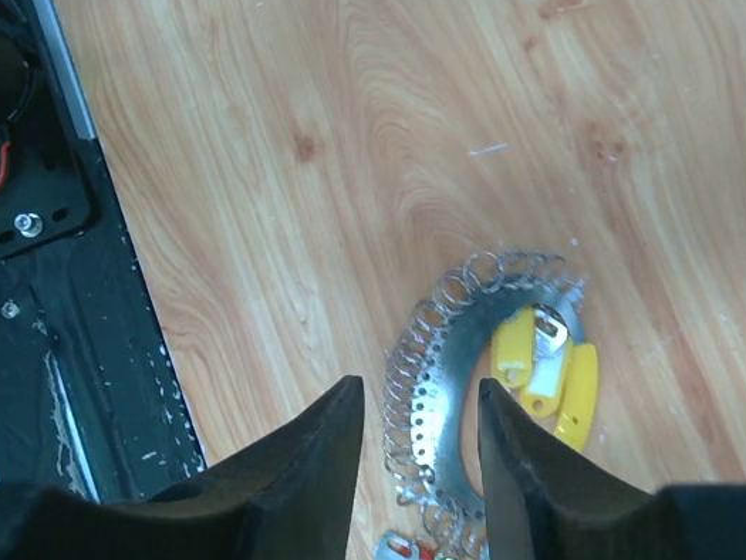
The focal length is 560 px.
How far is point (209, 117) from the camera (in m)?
0.33
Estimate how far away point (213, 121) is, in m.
0.33
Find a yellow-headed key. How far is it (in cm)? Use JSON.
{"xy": [512, 340], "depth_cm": 29.8}
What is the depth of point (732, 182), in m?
0.30
